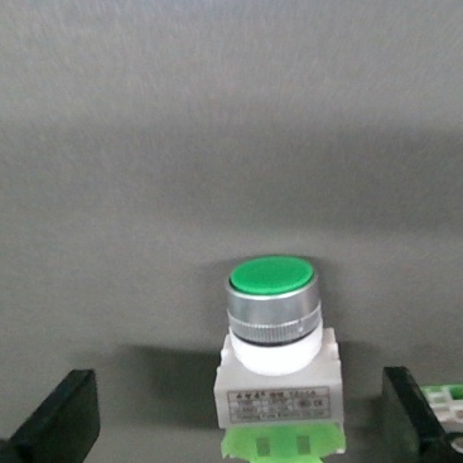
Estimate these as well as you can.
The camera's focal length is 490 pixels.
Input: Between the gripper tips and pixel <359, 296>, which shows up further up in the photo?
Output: pixel <359, 296>
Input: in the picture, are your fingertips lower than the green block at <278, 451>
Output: no
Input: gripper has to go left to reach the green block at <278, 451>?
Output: no
